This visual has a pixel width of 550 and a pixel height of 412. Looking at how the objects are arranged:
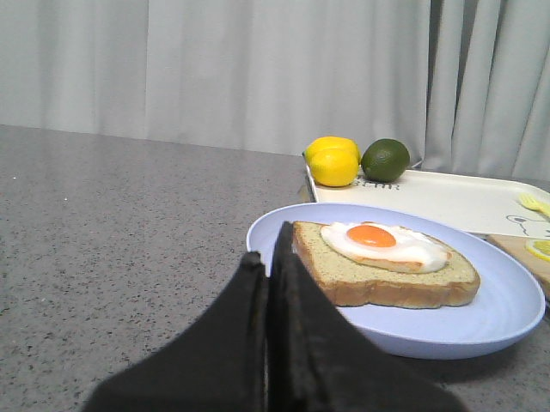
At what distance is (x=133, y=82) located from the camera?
2.432 feet

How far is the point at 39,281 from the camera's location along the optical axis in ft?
0.998

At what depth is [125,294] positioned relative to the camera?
298 millimetres

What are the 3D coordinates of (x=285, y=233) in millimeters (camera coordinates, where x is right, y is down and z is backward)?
(3, 14, -127)

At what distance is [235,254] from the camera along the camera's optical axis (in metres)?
0.377

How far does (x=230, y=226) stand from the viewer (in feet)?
1.435

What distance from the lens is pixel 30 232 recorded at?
0.375 metres

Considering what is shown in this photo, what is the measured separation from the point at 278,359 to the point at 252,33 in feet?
2.322

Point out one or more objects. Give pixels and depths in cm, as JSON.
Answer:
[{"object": "egg slice", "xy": [387, 263], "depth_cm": 32.0}]

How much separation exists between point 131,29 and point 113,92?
0.367 feet

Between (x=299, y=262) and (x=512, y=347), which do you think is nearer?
(x=299, y=262)

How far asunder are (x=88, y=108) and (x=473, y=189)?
0.669 m

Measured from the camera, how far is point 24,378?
0.218 metres

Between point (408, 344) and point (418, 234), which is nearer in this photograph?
point (408, 344)

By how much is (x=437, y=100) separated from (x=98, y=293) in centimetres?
66.6

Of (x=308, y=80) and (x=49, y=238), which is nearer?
(x=49, y=238)

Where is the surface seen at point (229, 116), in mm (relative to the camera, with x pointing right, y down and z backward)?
(-85, -129, -767)

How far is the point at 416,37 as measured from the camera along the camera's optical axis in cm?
72.5
